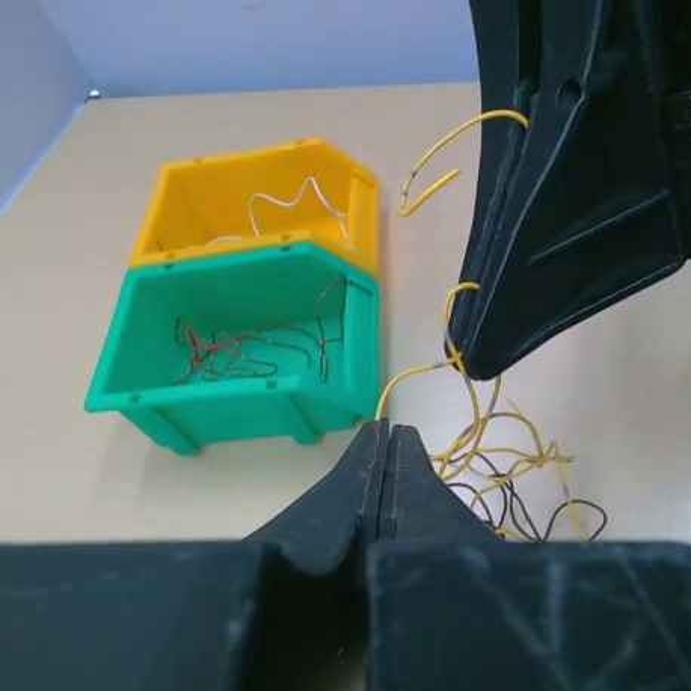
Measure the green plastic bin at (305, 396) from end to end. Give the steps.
Real size ≈ 18.6 cm
Opposite edges: (99, 362), (378, 336)
Size in the image = sqrt((378 - 99)^2 + (362 - 336)^2) = 280 px
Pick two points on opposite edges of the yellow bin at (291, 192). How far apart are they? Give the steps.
Real size ≈ 18.0 cm
Opposite edges: (151, 199), (375, 209)
Size in the image = sqrt((375 - 151)^2 + (209 - 199)^2) = 224 px
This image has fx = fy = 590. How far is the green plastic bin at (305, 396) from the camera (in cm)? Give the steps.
Depth = focal length * real size / size in the image = 590 * 18.6 / 280 = 39.2 cm
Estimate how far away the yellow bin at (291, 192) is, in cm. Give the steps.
Depth = focal length * real size / size in the image = 590 * 18.0 / 224 = 47.4 cm
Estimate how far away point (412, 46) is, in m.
0.637
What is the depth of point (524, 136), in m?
0.173
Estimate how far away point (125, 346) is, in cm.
40.0
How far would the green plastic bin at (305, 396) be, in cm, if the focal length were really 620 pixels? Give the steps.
Depth = focal length * real size / size in the image = 620 * 18.6 / 280 = 41.2 cm
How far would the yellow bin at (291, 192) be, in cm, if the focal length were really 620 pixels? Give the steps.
Depth = focal length * real size / size in the image = 620 * 18.0 / 224 = 49.8 cm
